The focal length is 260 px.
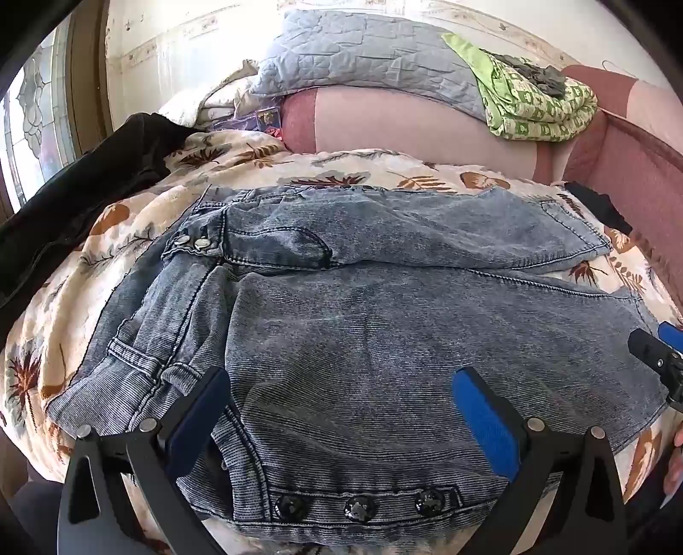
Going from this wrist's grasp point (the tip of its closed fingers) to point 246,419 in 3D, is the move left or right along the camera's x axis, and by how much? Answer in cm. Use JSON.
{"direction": "left", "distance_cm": 4.0}

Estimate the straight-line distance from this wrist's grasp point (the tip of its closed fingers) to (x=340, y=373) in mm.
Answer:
7

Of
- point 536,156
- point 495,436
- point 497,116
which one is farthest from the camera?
point 536,156

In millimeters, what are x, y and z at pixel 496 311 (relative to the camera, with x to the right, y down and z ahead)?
(122, 14, 180)

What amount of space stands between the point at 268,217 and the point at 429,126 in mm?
531

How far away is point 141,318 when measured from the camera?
5.95 inches

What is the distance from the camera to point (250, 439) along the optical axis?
0.092m

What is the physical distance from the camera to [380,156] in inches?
19.78

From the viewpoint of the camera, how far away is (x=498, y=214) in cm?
29.6

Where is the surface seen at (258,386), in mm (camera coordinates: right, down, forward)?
(-39, 44, 115)

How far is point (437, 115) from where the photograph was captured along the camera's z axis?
0.501m

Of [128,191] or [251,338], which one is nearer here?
[251,338]

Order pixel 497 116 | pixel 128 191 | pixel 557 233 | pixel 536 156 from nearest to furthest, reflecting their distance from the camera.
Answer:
1. pixel 557 233
2. pixel 128 191
3. pixel 497 116
4. pixel 536 156

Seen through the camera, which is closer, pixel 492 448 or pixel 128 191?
pixel 492 448

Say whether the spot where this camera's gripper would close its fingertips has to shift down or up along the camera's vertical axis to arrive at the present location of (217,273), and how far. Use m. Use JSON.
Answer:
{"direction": "up", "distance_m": 0.049}

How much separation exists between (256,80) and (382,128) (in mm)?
344

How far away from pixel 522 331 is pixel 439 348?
8.1 centimetres

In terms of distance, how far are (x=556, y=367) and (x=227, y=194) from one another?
0.394 m

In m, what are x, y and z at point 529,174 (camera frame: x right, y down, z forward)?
(0.535, -0.338, 0.542)

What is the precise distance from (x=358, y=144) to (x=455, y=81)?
303mm

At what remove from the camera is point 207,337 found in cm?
13.4

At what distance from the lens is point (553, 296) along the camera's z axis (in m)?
0.195

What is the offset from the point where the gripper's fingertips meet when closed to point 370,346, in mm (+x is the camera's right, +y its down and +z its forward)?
(17, -4, 18)

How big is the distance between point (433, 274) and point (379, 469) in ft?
0.505

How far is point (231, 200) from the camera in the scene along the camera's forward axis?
0.296 meters

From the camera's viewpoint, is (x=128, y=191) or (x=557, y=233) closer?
(x=557, y=233)

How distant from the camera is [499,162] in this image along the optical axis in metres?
0.535
